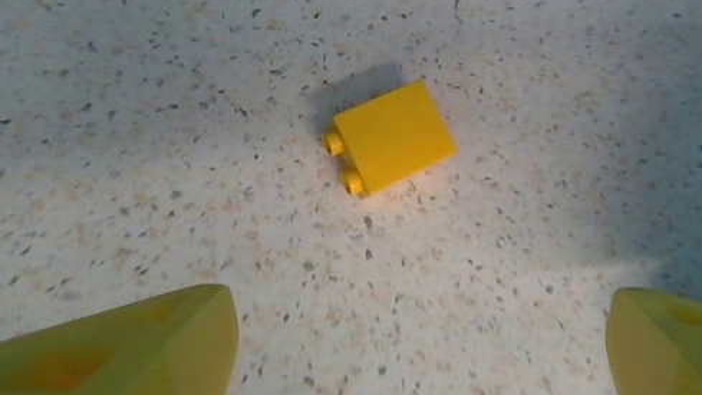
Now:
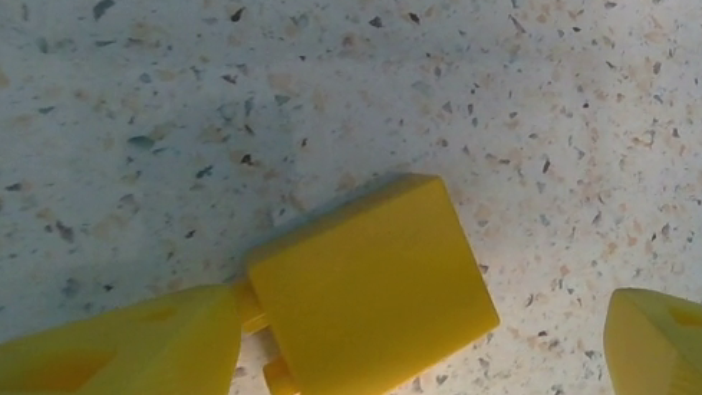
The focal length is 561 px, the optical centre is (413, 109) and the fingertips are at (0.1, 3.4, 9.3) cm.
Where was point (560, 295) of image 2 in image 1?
[496, 158]
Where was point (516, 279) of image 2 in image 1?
[469, 148]
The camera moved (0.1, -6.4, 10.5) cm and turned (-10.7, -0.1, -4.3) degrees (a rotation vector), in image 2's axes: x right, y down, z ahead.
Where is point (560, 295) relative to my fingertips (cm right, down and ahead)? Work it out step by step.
Match in image 1: (496, 158)
Lens distortion: small
Corrected for the turn = (496, 158) rotated by (10.7, 0.1, 4.3) degrees = (497, 59)
Parallax in y = 59 - 295 = -236 px
Pixels from centre = 59 - 109 = -50 px
Depth = (focal length · move down - pixels from centre · move ahead) / parallax = (561 · (-6.4) - (-50) · 10.5) / (-236) = (-3590.4 - (-525)) / (-236) = -3065.4 / (-236) = 13.0 cm
Right of the camera = (x - centre x) · depth / focal length = (560 - 413) · 13.0 / 561 = 3.4 cm
Down from the camera = (y - centre y) · depth / focal length = (295 - 109) · 13.0 / 561 = 4.3 cm
From the fingertips = (right, down, depth) - fingertips = (3.4, 4.3, 13.0) - (0.1, 3.4, 9.3) = (3.3, 0.9, 3.7) cm
Between the fingers? no
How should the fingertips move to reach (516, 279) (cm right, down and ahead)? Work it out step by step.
Match in image 1: (469, 148)
Lens distortion: small
Corrected for the turn = (469, 148) rotated by (10.7, 0.1, 4.3) degrees = (471, 47)
Parallax in y = 47 - 279 = -232 px
Pixels from centre = 47 - 109 = -62 px
Depth = (focal length · move down - pixels from centre · move ahead) / parallax = (561 · (-6.4) - (-62) · 10.5) / (-232) = (-3590.4 - (-651)) / (-232) = -2939.4 / (-232) = 12.7 cm
Right of the camera = (x - centre x) · depth / focal length = (516 - 413) · 12.7 / 561 = 2.3 cm
Down from the camera = (y - centre y) · depth / focal length = (279 - 109) · 12.7 / 561 = 3.8 cm
From the fingertips = (right, down, depth) - fingertips = (2.3, 3.8, 12.7) - (0.1, 3.4, 9.3) = (2.2, 0.4, 3.4) cm
Between the fingers? no
